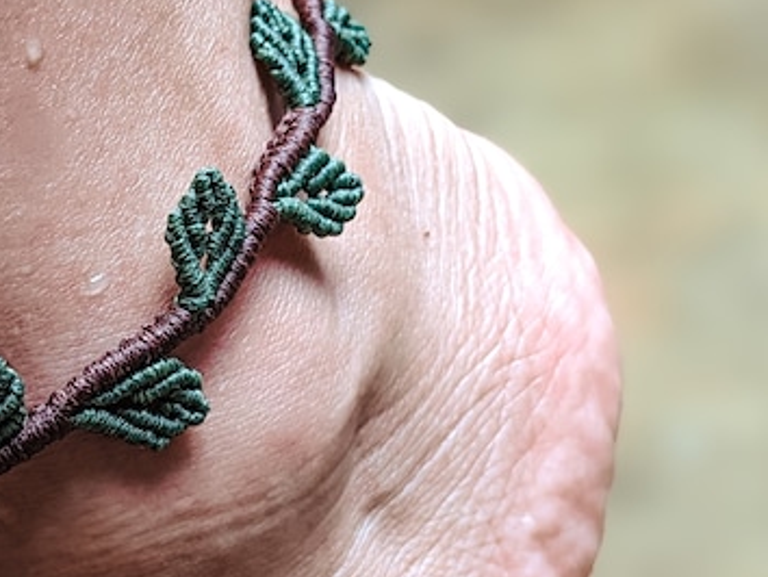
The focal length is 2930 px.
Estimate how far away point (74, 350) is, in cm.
33.4
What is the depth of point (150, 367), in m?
0.331
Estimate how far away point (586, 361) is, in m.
0.387
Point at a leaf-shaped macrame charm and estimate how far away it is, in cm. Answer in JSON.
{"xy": [205, 239], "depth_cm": 33.4}
